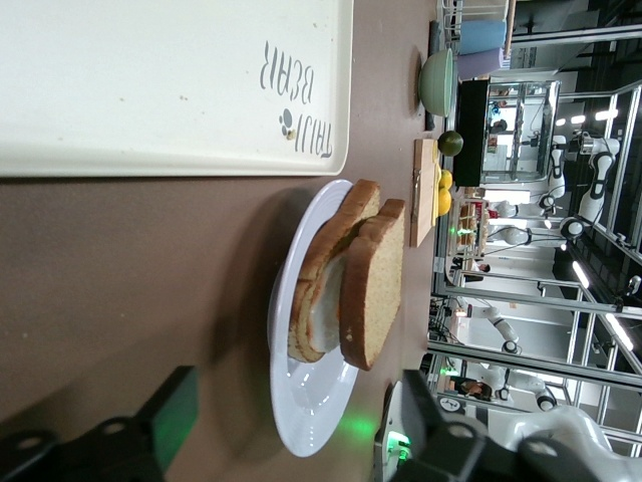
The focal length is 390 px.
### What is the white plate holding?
Slices of bread, stacked like a sandwich, are on the white plate.

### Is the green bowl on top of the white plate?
No, the green bowl is not on the white plate.

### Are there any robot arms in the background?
Yes, several white robot arms can be seen in the background.

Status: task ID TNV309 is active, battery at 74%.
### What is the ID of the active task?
The active task ID is TNV309.

### What distance is the plate at [311, 408] from the robot's fingertips in cm? Answer in a sentence.
The plate at [311, 408] is 17.0 centimetres away.

